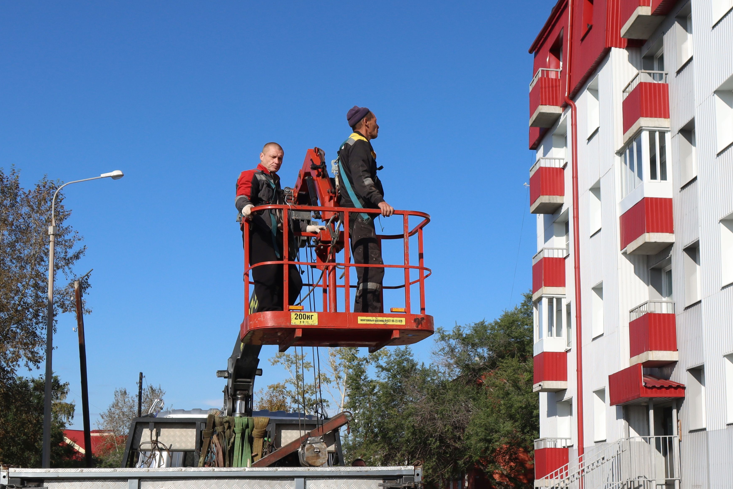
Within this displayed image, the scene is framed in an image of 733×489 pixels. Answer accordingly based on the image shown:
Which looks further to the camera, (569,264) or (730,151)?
(569,264)

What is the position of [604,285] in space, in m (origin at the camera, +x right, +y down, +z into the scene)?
(6.25, 1.08, 27.83)

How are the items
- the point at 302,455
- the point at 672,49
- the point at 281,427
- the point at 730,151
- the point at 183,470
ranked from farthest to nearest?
the point at 672,49, the point at 730,151, the point at 281,427, the point at 302,455, the point at 183,470

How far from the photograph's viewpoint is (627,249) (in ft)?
81.9

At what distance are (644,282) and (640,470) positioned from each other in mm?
4533

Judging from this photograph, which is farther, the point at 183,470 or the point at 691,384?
the point at 691,384

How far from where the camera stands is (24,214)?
3748 centimetres

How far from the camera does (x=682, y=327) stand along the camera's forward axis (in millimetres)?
23130

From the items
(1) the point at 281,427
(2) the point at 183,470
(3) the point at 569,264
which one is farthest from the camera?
(3) the point at 569,264

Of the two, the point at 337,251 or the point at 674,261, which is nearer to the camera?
the point at 337,251

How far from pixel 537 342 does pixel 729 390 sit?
504 inches

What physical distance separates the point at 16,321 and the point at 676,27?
22.5m

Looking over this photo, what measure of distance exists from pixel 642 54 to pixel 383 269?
792 inches

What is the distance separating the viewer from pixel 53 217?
91.3ft

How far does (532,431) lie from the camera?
47.7 m

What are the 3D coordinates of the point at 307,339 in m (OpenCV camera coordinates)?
(-0.46, 0.76, 8.56)

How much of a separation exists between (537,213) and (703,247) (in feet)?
43.6

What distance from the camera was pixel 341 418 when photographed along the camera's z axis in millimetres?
8814

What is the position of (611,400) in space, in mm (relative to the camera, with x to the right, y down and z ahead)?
(5919, 3763, 25500)

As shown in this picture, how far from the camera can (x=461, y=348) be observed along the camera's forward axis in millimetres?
59648

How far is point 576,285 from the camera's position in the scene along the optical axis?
30532mm

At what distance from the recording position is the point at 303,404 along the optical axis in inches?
485

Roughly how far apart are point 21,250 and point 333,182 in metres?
30.0
